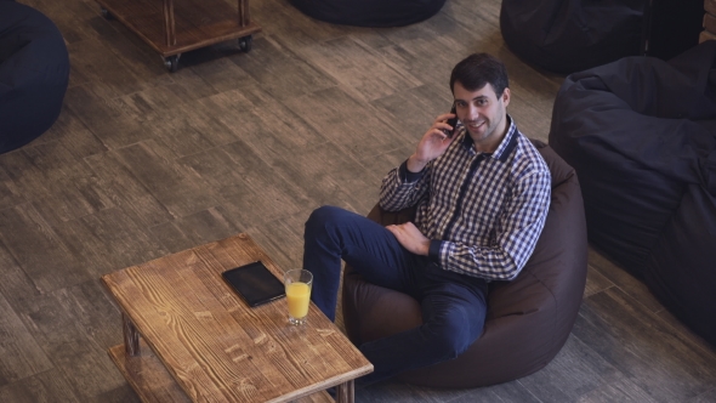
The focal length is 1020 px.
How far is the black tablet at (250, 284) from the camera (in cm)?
291.8
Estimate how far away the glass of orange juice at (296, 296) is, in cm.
278.7
